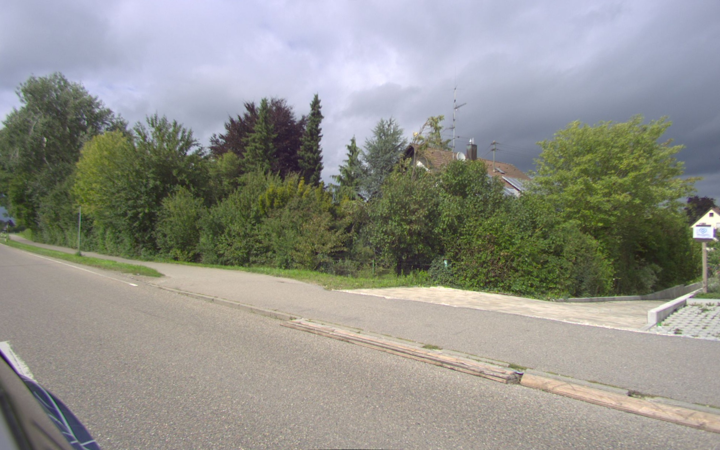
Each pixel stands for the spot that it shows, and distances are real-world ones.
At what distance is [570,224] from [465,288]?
5.06 metres

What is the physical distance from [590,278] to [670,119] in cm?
665

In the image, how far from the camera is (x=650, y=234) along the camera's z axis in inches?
674

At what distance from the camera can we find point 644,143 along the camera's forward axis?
14.4 metres

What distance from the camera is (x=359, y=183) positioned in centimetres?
2957

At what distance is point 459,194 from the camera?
12830mm

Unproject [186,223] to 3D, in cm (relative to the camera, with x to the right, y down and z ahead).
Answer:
(-1012, 0, 2255)

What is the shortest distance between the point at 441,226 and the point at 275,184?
1139cm

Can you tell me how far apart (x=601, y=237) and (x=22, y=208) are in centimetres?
7106

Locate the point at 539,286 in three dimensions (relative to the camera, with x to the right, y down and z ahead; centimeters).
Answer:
(565, 187, 1143)

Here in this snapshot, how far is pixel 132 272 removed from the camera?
13550 millimetres

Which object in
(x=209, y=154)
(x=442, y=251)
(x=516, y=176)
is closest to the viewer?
(x=442, y=251)

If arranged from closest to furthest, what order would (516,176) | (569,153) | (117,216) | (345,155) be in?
(569,153) < (516,176) < (117,216) < (345,155)

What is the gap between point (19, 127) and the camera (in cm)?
4368

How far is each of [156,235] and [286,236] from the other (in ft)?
39.0

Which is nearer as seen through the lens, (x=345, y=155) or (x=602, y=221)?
(x=602, y=221)

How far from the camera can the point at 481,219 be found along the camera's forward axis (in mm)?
12069

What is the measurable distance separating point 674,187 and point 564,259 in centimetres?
534

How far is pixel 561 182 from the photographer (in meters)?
15.4

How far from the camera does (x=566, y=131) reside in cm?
1511

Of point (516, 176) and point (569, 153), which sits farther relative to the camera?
point (516, 176)

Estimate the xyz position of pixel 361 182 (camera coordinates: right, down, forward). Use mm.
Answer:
(496, -2879, 26549)
